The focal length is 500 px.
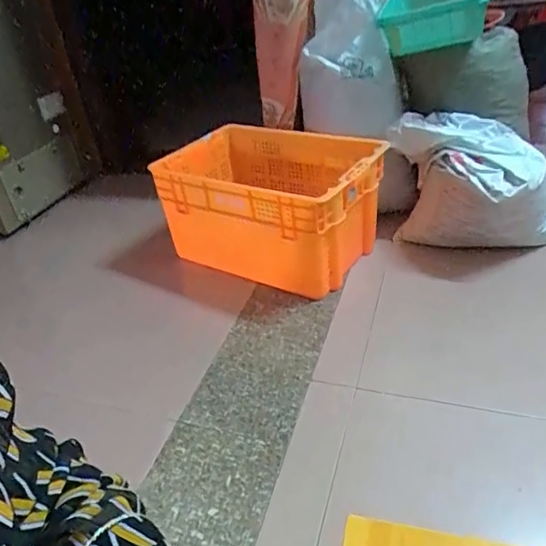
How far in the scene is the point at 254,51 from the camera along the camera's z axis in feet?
5.008

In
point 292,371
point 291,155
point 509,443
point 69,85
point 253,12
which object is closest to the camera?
point 509,443

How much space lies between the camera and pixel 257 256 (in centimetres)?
142.3

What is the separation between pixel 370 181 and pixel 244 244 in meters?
0.394

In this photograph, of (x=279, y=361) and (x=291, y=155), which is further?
(x=291, y=155)

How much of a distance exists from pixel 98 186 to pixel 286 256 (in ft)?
3.334

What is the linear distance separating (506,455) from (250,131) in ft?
3.892

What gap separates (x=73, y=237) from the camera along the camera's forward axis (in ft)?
6.350

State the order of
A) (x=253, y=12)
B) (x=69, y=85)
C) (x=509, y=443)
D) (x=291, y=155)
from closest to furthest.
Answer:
(x=509, y=443)
(x=253, y=12)
(x=291, y=155)
(x=69, y=85)

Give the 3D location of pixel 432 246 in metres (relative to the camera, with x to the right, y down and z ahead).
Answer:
(0.536, -0.090, 1.683)

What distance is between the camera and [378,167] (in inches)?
56.22

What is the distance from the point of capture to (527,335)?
63.89 inches

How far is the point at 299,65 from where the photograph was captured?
1.496 m

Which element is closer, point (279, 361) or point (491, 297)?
point (279, 361)

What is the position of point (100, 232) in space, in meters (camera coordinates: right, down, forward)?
(-0.662, -0.154, 1.917)

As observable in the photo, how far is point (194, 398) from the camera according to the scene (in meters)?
1.129

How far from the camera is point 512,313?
62.95 inches

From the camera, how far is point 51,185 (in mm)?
1957

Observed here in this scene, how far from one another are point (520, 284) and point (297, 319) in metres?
0.721

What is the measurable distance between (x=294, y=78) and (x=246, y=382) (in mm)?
919

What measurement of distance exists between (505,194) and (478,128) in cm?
28.3

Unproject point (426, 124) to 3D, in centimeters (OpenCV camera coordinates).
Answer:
(48.0, -46.5, 156.3)

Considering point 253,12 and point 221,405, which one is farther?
point 253,12
